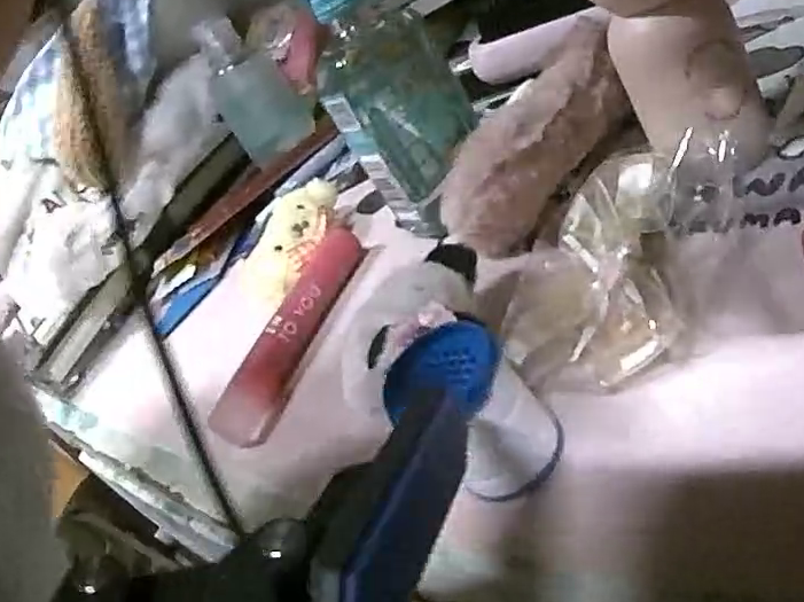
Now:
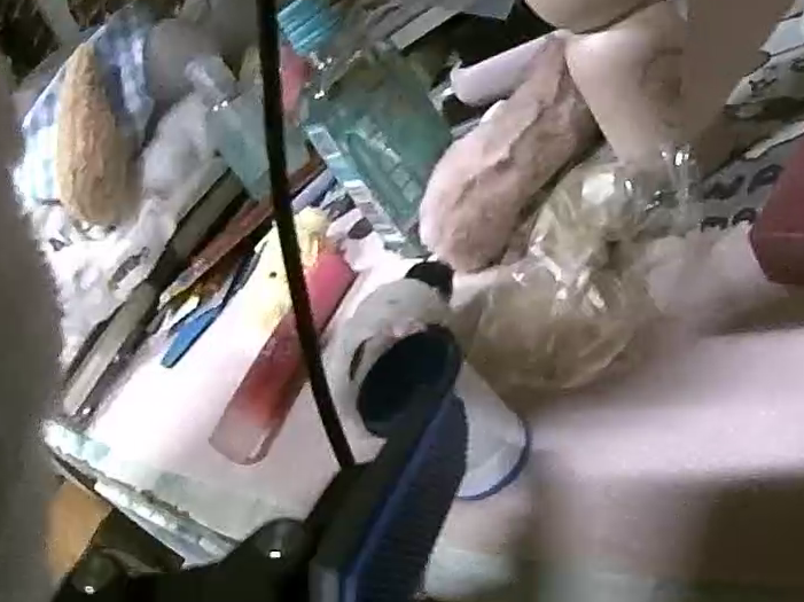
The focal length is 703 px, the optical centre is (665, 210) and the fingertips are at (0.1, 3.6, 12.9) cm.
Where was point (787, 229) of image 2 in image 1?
out of view
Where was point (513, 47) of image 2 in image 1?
[538, 25]
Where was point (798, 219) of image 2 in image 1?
out of view
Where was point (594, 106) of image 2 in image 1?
[633, 92]
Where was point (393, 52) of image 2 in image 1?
[417, 23]
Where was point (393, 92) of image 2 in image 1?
[416, 65]
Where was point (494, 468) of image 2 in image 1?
[519, 468]
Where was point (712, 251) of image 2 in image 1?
[754, 250]
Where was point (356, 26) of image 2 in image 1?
out of view
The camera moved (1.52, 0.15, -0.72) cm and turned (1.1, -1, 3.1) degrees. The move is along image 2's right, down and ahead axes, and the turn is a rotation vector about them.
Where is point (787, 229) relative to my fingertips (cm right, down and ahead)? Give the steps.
Match in image 1: out of view, so can't triangulate
Depth by eye ≈ 16.9 cm
Right of the camera = (x - centre x) × depth / focal length = (787 - 665) × 16.9 / 703 = 2.9 cm
Down from the camera = (y - centre y) × depth / focal length = (229 - 210) × 16.9 / 703 = 0.5 cm
From the fingertips = (right, down, depth) - fingertips = (2.9, 0.5, 16.9) - (0.1, 3.6, 12.9) = (2.8, -3.1, 4.0) cm
Between the fingers? no
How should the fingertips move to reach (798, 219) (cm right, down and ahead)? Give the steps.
Match in image 1: out of view, so can't triangulate
Depth by eye ≈ 17.0 cm
Right of the camera = (x - centre x) × depth / focal length = (798 - 665) × 17.0 / 703 = 3.2 cm
Down from the camera = (y - centre y) × depth / focal length = (219 - 210) × 17.0 / 703 = 0.2 cm
From the fingertips = (right, down, depth) - fingertips = (3.2, 0.2, 17.0) - (0.1, 3.6, 12.9) = (3.1, -3.4, 4.1) cm
Between the fingers? no
